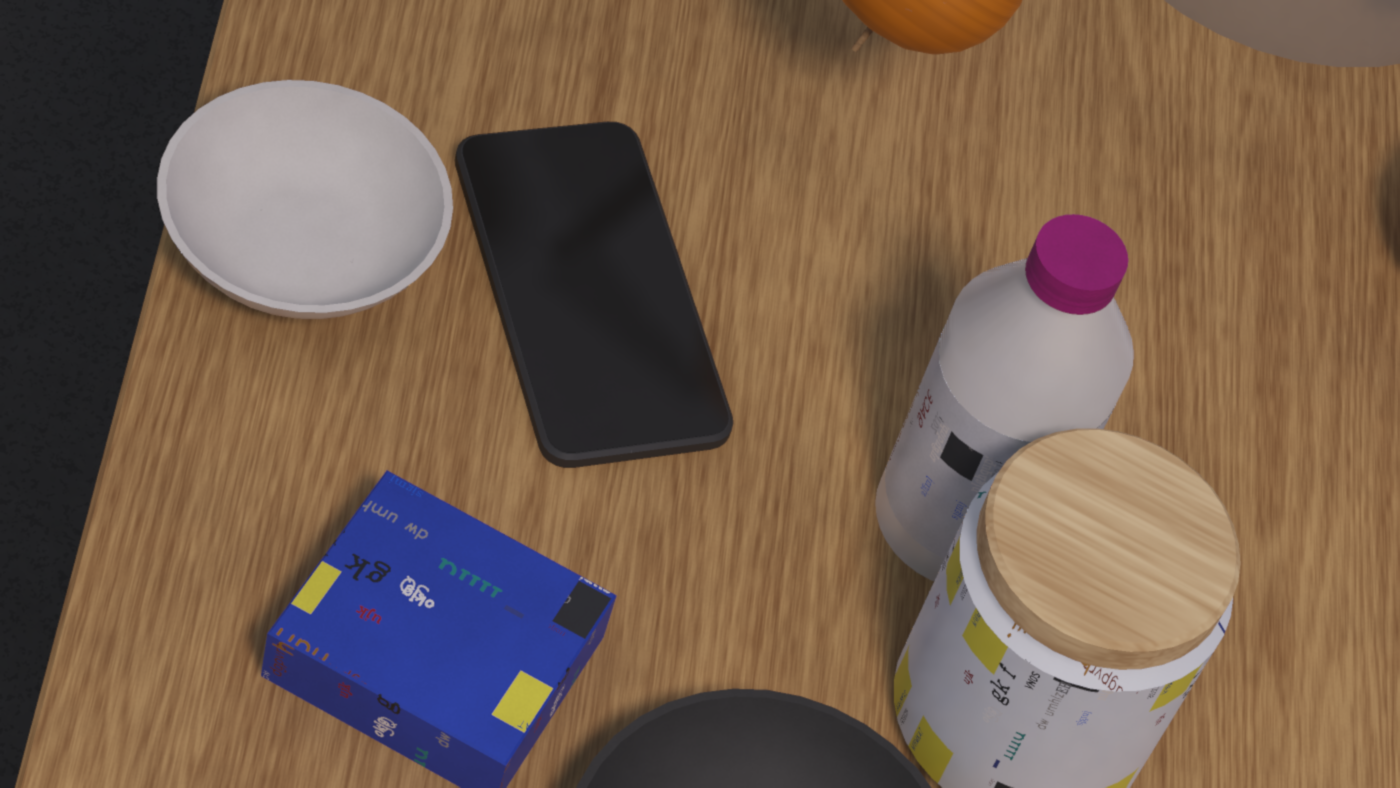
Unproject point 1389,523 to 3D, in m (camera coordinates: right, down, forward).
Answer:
(0.250, 0.047, 1.179)

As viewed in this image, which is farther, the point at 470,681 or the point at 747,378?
the point at 747,378

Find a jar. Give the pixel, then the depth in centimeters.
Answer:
(1068, 617), 98.9 centimeters

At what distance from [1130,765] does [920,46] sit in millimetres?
254

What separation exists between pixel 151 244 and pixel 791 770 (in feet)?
3.090

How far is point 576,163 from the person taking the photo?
1.194m

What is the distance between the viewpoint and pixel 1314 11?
1.280 m

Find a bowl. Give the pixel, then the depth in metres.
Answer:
[304,198], 1.167 metres

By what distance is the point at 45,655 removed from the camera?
1741mm

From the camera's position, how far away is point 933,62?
4.159ft

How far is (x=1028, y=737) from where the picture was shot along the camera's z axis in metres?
1.029

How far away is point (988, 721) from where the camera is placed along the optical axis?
3.391 feet

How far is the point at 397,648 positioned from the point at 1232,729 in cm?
29.1

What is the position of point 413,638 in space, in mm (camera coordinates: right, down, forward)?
(-92, 78, 1043)

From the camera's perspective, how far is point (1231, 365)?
1.208 meters

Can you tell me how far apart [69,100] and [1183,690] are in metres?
1.108

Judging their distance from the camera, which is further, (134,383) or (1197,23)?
(1197,23)

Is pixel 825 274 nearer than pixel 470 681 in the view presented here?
No

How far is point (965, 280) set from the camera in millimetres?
1208
